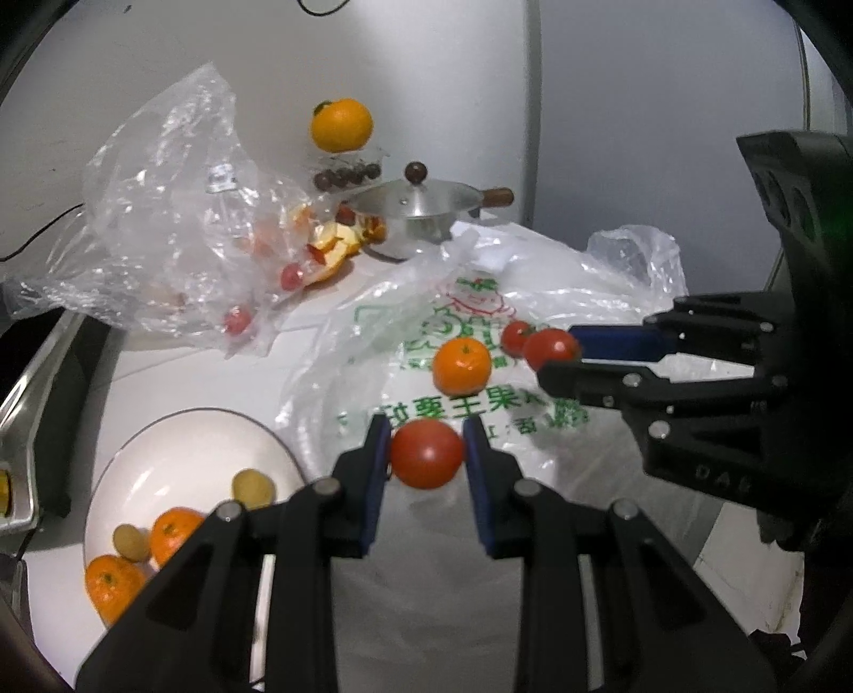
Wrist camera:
<question>What's the camera depth reading for the white plate? I need it in centimetres. Leave out the unit.</question>
<answer>16.4</answer>
<question>Could you tell me whether the big orange at <463, 362> would fit into a gap 9 cm wide?</question>
<answer>yes</answer>
<question>Which is farther away in this picture, the tomato at <427, 453> or the big orange at <463, 362>?</question>
<answer>big orange</answer>
